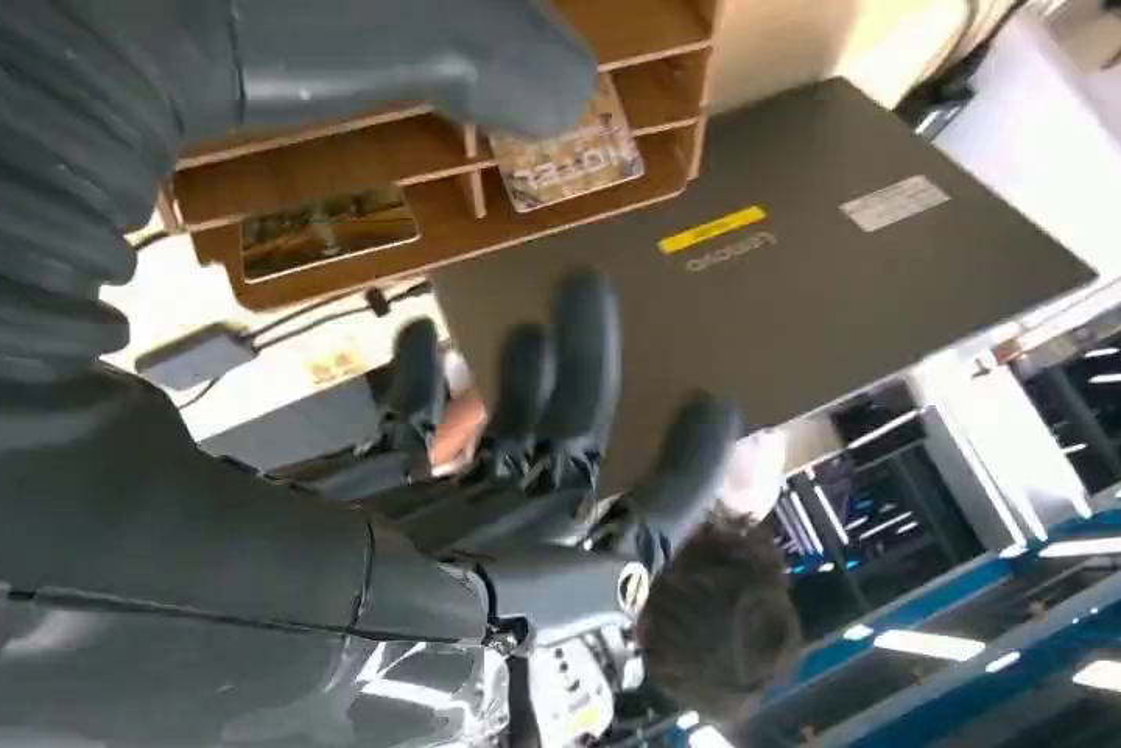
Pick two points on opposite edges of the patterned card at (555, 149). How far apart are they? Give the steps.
Real size ≈ 5.4 cm
Opposite edges: (500, 171), (626, 123)
Size in pixels = √((626 - 500)² + (171 - 123)²) = 135 px
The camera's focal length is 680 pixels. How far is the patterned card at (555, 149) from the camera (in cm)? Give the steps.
Depth = focal length · real size / size in pixels = 680 · 5.4 / 135 = 27.2 cm
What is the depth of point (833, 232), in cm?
42.8
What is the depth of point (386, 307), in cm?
55.5
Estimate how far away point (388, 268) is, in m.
0.26
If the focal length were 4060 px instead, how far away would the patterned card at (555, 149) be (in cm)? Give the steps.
Depth = focal length · real size / size in pixels = 4060 · 5.4 / 135 = 162.4 cm
